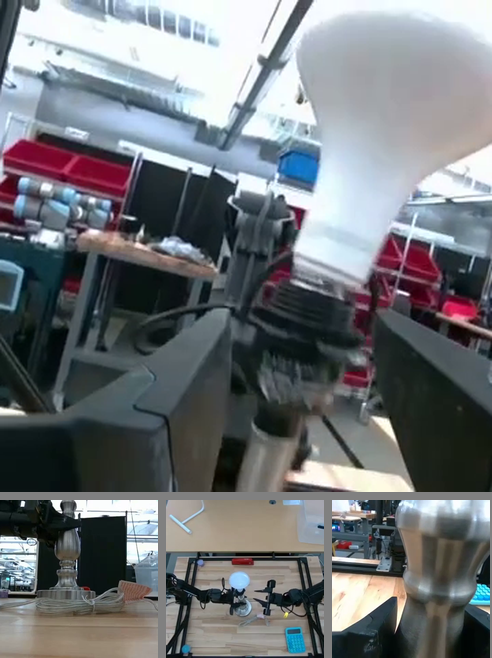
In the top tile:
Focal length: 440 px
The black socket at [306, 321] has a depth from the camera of 17 centimetres.
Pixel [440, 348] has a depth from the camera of 8 centimetres.
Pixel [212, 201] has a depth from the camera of 373 centimetres.
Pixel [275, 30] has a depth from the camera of 220 centimetres.
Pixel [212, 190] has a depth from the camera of 373 centimetres.
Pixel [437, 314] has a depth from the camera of 359 centimetres.
